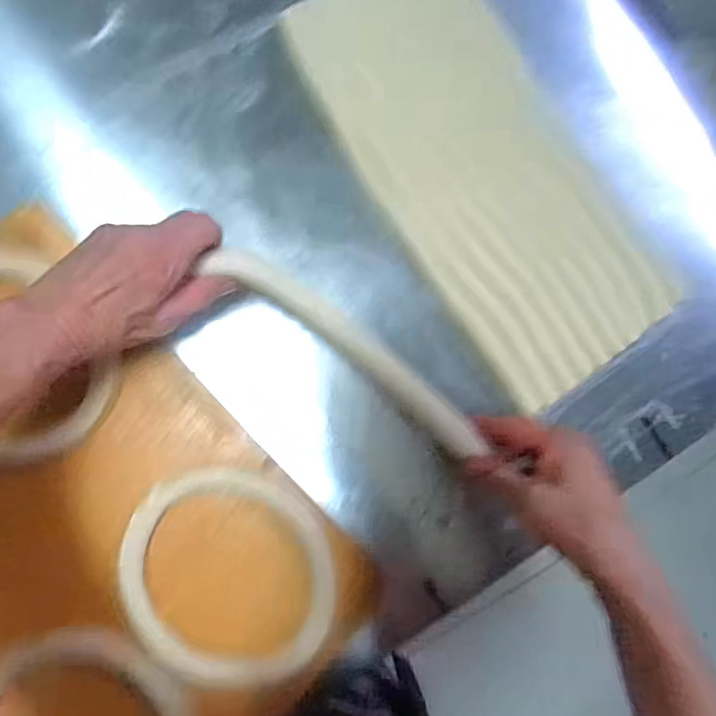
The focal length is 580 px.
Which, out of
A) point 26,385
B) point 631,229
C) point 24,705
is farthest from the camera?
point 631,229

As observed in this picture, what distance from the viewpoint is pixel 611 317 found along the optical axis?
0.50 meters

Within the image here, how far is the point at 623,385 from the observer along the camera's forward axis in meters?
0.51

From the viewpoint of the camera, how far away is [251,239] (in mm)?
488

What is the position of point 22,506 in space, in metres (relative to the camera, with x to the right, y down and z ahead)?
(-0.252, 0.111, 0.426)

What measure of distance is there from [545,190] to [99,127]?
37.9cm

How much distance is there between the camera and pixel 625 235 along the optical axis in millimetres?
510

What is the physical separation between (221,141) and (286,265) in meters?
0.12

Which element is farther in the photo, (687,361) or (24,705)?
(687,361)

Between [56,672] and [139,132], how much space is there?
1.443ft

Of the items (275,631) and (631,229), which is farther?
(631,229)

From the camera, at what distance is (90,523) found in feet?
1.43

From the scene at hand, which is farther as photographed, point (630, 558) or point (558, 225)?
point (558, 225)

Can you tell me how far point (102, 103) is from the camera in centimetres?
46.9

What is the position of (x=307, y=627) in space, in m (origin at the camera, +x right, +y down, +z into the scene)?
(-0.040, 0.210, 0.454)

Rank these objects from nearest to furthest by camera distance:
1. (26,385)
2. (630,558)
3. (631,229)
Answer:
1. (26,385)
2. (630,558)
3. (631,229)

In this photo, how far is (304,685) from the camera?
1.504ft

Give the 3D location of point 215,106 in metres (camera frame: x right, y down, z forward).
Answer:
(-0.122, -0.213, 0.487)

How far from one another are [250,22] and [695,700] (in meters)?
0.57

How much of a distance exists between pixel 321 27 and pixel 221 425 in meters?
0.34

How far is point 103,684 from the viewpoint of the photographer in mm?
467

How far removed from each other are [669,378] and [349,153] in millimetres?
336

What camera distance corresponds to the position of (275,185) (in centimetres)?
49.6
